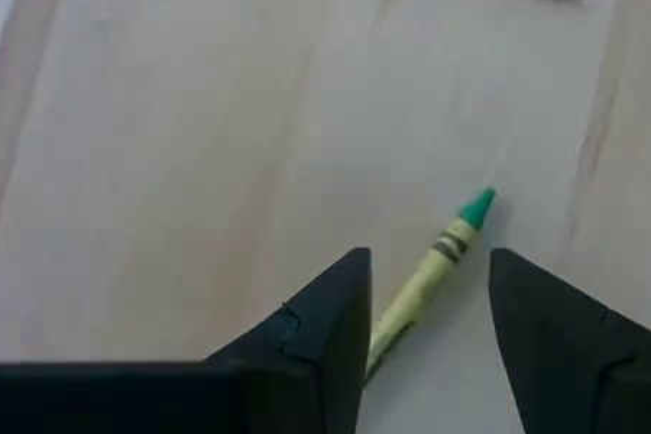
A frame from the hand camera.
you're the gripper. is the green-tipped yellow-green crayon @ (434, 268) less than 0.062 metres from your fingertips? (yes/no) yes
